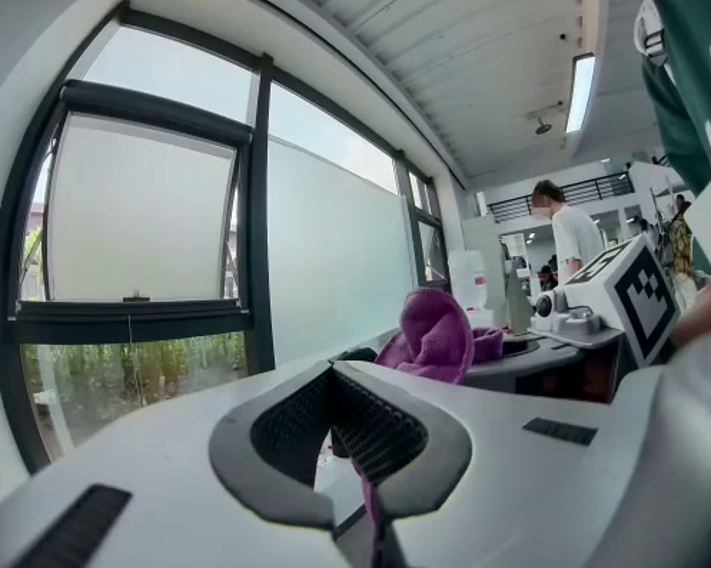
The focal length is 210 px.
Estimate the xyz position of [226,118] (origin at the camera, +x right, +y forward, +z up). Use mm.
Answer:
(-573, 704, 752)

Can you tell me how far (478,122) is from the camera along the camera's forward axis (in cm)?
199.4

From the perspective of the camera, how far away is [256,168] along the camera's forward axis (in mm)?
809

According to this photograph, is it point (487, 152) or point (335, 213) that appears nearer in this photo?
point (335, 213)

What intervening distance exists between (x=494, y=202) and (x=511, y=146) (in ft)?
3.20

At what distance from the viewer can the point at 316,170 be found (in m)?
1.22

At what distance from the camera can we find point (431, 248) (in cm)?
250.7

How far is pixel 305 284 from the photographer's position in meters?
1.12

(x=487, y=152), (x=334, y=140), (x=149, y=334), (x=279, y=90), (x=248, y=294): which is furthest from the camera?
(x=487, y=152)

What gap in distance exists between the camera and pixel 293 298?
1058mm

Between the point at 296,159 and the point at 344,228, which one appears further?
the point at 344,228

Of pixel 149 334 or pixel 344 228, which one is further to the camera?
pixel 344 228

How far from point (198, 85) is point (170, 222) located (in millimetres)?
757

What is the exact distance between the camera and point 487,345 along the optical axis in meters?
0.13

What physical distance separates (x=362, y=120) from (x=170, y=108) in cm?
157.1

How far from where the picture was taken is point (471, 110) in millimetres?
1816

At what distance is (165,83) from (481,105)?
2.74 metres

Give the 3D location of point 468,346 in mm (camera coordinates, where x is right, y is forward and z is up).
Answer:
(64, 117, -36)

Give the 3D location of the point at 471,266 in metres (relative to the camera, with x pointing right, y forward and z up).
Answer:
(0.849, 1.511, 0.111)

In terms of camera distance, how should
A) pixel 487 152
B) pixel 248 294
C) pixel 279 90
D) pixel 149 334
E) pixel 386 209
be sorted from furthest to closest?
pixel 487 152
pixel 386 209
pixel 279 90
pixel 248 294
pixel 149 334

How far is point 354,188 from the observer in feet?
4.90

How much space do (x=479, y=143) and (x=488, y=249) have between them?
1.48 m

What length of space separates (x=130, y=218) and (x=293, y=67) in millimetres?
1375
